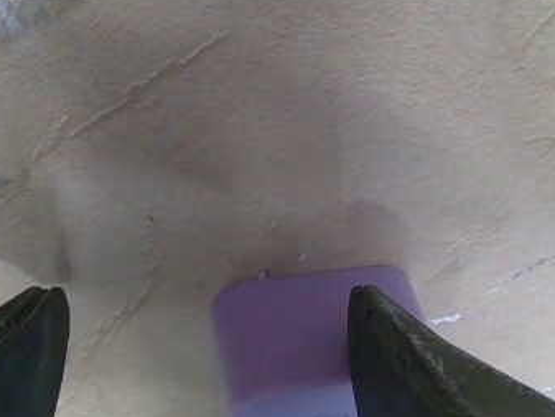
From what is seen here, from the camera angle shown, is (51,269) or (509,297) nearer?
(51,269)

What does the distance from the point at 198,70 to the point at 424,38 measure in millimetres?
43

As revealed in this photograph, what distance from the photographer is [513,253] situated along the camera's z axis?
0.582 feet

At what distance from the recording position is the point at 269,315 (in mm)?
159

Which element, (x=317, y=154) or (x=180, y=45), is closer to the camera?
(x=180, y=45)

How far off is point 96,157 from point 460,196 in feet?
0.265

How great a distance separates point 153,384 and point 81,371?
0.77 inches

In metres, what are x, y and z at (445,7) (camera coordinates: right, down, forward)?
(0.031, -0.037, 0.130)

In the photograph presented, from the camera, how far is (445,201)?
161 millimetres

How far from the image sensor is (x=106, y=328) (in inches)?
6.60

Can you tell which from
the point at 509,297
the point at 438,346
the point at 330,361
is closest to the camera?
the point at 438,346

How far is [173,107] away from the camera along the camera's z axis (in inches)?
5.22

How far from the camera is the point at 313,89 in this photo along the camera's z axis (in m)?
0.136

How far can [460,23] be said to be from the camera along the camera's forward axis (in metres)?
0.133

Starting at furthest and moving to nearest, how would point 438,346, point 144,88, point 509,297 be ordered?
1. point 509,297
2. point 144,88
3. point 438,346

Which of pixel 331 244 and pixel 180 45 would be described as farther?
pixel 331 244

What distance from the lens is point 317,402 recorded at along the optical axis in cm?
14.9

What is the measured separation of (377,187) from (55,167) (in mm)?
68

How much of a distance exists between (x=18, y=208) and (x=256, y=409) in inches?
2.49

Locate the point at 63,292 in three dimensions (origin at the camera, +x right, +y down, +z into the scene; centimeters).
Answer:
(-4.4, 1.7, 14.3)

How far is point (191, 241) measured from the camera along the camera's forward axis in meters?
0.155

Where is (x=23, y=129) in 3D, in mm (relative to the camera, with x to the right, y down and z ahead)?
(-47, -15, 129)
